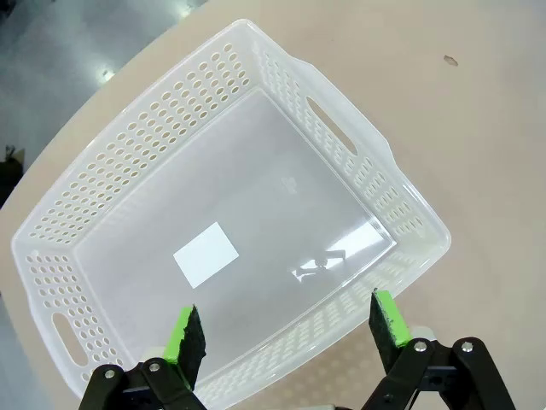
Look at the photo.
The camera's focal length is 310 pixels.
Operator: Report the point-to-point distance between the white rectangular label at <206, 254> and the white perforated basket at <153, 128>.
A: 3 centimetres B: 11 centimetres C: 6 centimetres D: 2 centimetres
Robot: B
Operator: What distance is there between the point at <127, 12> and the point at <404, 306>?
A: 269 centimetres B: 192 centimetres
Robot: B
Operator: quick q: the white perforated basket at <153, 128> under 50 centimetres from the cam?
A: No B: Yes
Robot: B
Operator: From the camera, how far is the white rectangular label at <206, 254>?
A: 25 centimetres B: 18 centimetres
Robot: A
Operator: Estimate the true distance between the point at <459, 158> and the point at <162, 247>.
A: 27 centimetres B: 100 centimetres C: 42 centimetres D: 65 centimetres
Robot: A
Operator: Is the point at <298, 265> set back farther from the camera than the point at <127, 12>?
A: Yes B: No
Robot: B
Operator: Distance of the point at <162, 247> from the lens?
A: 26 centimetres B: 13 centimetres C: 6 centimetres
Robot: A
